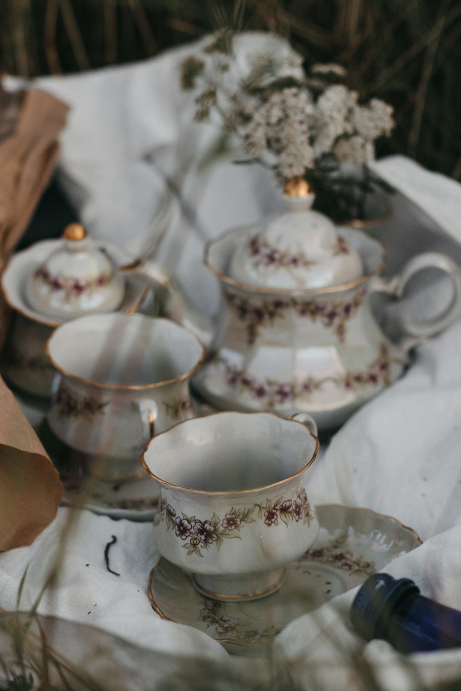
(1) Would you say the white teacup @ (x=233, y=500) sits under 16 inches away from the camera?
Solution: No
(2) Report the depth value at the porcelain saucer @ (x=300, y=587).
Solution: 22.3 inches
(3) Could you check if the spot at pixel (x=178, y=397) is closer to the camera than 14 inches?
Solution: No
(4) What is the distance between the white teacup @ (x=233, y=500) and the porcelain saucer @ (x=300, y=587), measured point to point?
Solution: 2.5 inches
(5) Looking at this photo, is the spot at pixel (x=266, y=538) farther from the camera than the spot at pixel (x=261, y=327)?
Solution: No
(6) The spot at pixel (x=210, y=508) — depth?
Solution: 21.4 inches
